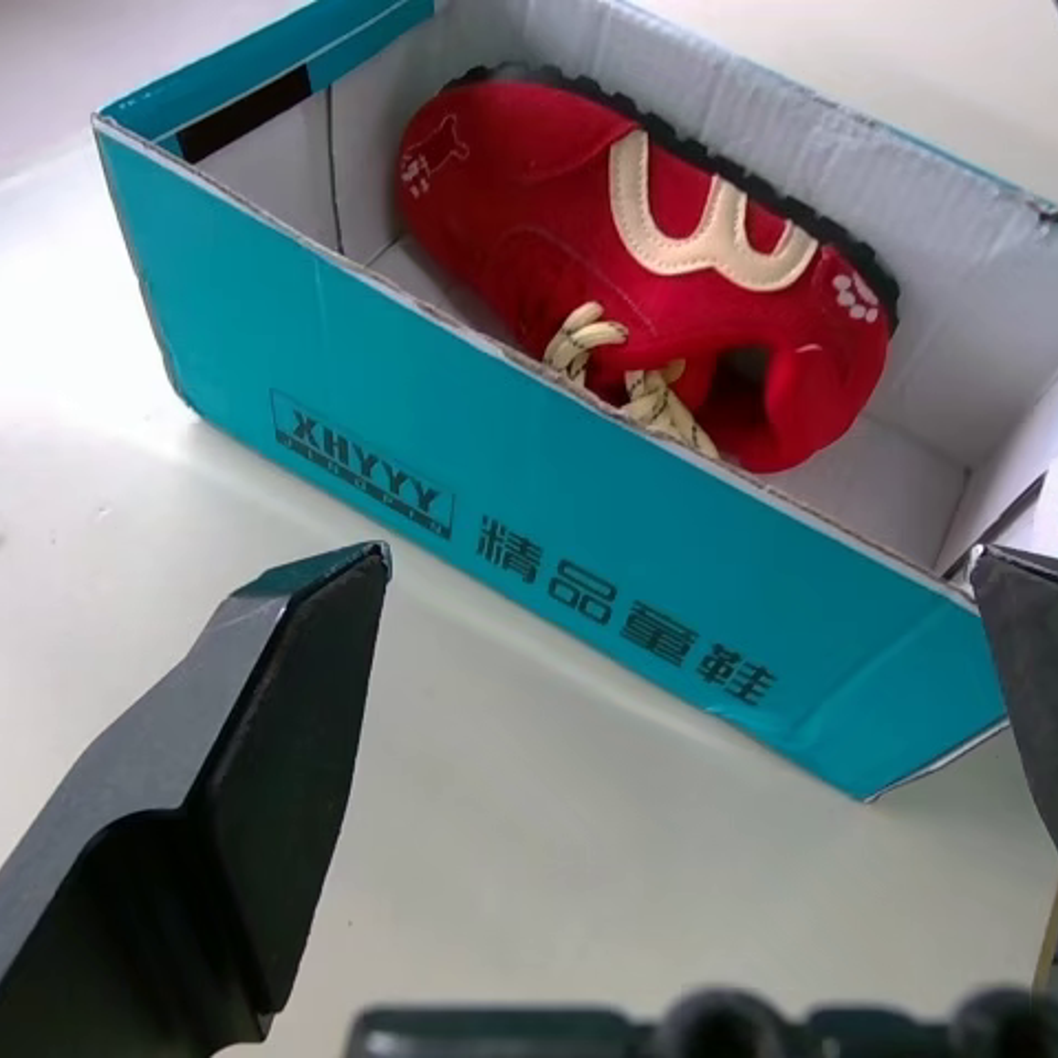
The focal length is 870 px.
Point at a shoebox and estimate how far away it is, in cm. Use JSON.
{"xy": [794, 600], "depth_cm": 16.1}
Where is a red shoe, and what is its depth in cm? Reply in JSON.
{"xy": [627, 263], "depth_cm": 23.0}
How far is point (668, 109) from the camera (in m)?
0.248
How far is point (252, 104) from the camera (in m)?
0.192
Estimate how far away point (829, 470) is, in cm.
26.1
